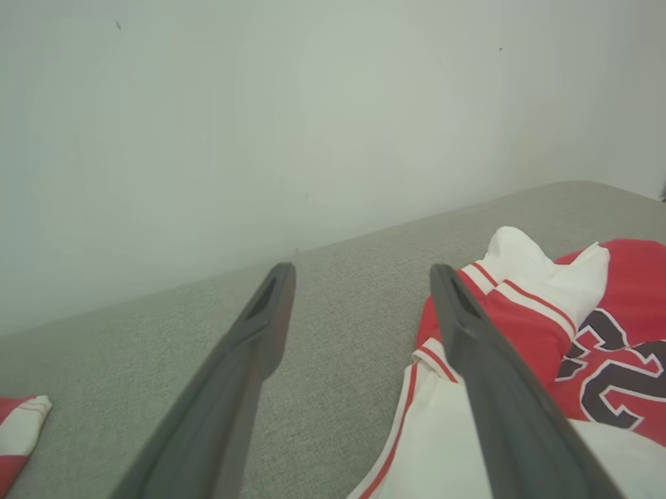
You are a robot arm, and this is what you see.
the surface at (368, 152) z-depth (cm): 58.1
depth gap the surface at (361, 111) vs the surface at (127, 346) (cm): 26.5
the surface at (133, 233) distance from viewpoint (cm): 48.3
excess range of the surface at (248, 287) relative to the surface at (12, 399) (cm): 12.4
